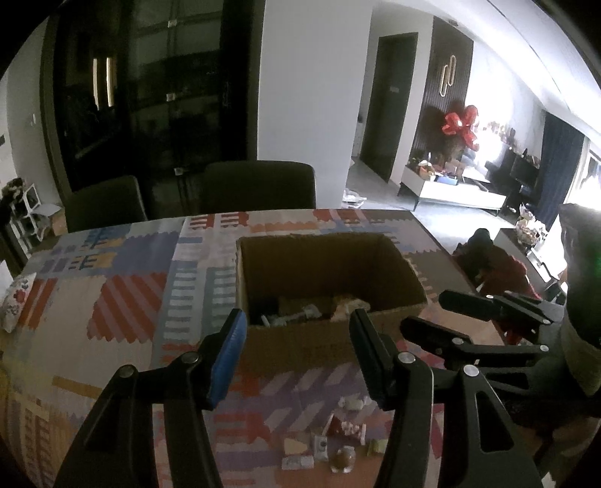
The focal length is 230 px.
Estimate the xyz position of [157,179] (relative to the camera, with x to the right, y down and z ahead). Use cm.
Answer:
(-95.5, -51.3, 129.9)

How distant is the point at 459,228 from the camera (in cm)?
211.2

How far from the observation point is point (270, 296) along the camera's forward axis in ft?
1.33

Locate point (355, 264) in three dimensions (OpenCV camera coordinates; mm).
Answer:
(98, 16, 388)

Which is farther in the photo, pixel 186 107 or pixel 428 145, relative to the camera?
pixel 428 145

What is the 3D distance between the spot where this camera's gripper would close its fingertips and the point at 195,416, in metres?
0.09

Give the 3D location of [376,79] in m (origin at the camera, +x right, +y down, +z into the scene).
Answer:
(1.145, -2.567, 2.487)

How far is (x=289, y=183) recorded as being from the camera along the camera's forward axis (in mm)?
692

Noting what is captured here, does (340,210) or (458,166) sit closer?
(340,210)

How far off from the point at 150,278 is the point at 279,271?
1.003ft

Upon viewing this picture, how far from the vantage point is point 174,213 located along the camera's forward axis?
1.50m

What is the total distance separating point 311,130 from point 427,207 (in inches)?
72.31

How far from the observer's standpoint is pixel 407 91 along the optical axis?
2015 millimetres

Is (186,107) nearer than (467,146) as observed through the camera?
Yes

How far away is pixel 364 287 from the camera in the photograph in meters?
0.43

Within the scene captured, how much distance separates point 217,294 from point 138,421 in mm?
393

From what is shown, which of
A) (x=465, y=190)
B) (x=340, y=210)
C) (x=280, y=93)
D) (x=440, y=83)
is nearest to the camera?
(x=340, y=210)

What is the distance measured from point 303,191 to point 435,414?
673 mm

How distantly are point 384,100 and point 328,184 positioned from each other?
7.349 ft

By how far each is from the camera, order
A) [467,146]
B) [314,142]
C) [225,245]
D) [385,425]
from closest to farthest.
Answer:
[385,425] < [225,245] < [314,142] < [467,146]

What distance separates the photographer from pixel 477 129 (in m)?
1.88

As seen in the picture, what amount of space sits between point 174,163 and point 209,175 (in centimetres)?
86.6

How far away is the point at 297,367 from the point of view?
1.030 ft

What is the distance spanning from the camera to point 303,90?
1039mm

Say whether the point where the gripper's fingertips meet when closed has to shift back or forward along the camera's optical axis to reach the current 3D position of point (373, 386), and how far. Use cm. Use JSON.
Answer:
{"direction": "back", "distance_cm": 5.5}

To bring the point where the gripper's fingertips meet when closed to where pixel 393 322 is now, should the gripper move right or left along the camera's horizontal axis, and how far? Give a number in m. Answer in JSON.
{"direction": "right", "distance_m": 0.118}

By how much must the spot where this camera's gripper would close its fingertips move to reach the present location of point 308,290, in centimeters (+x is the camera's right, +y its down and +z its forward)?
(2.0, 2.8, 28.0)
